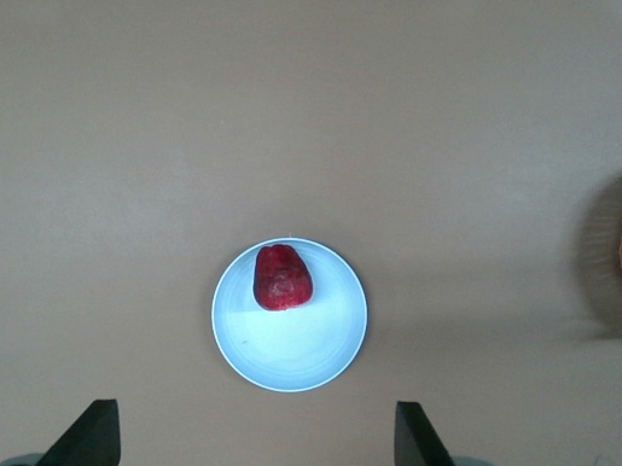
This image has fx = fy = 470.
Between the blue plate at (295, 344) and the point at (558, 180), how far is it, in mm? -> Just about 410 mm.
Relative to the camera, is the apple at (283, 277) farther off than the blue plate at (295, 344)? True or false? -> false
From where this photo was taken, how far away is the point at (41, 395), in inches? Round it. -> That's 24 in.
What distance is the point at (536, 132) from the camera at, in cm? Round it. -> Roughly 63 cm.
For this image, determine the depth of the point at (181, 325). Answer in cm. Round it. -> About 61 cm from the camera.
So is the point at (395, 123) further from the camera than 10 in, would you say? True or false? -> true
